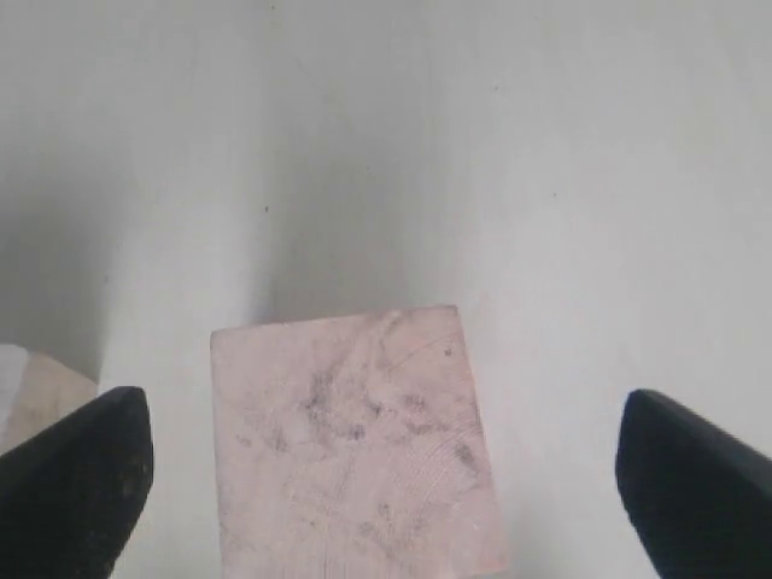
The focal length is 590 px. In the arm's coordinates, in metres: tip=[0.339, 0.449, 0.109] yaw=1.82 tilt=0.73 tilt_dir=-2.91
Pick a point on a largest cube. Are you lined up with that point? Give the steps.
Largest cube: at (355, 440)
Spot straight below the gripper: (373, 448)
Offset right in the picture: about -0.006 m
Offset up in the picture: about 0.002 m
Picture right, in the arm's axes = (cos(yaw), sin(yaw)) = (cos(1.82), sin(1.82)) = (-0.247, 0.969)
Picture up, in the arm's axes = (-sin(yaw), cos(yaw)) = (-0.969, -0.247)
Move = offset right * picture right + offset up * picture up = -0.006 * (-0.247, 0.969) + 0.002 * (-0.969, -0.247) = (0.000, -0.006) m
Goal = tip + move = (0.339, 0.449) + (0.000, -0.006) = (0.339, 0.443) m
Length of the move = sqrt(0.000^2 + (-0.006)^2) = 0.006 m
Lined up (within 0.02 m)? 0.006 < 0.02, so yes
